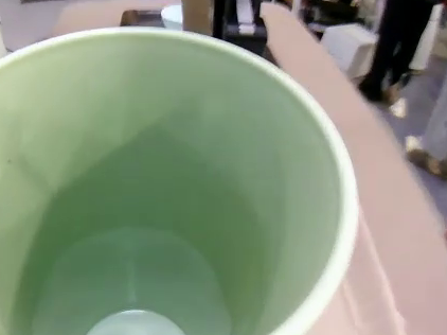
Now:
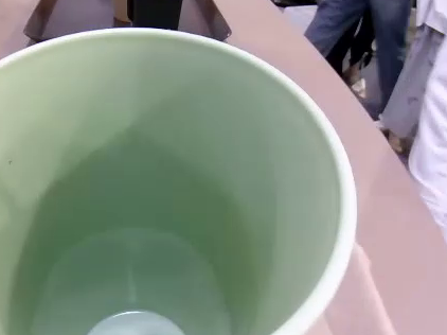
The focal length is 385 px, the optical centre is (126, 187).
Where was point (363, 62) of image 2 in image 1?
[402, 82]
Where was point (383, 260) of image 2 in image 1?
[416, 316]
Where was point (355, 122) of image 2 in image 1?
[400, 186]
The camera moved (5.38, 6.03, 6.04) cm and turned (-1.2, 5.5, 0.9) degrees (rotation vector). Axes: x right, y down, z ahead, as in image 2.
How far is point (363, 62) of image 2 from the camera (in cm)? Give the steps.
In image 1: (402, 82)
Lens distortion: too large to triangulate
Depth by eye ~ 203.8 cm
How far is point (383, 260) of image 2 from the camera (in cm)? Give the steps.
In image 1: (416, 316)
Lens distortion: too large to triangulate
Depth by eye ~ 26.9 cm
